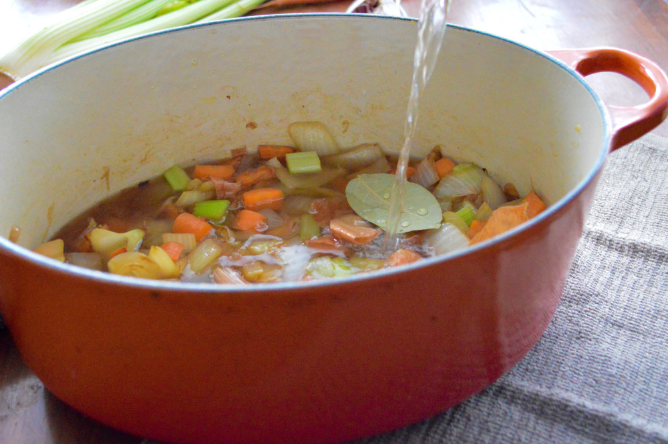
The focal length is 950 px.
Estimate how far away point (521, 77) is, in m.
0.471
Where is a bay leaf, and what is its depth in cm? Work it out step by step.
Position in the image: (379, 198)
Edge pixels: (345, 188), (442, 217)
Size in the image = sqrt((442 - 345)^2 + (217 - 188)^2) = 101 px
Actual size: about 5.3 cm
Distance from the camera = focal length * actual size / size in the image = 950 * 5.3 / 101 = 49.9 cm
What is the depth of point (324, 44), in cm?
51.2
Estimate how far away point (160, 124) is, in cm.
52.1
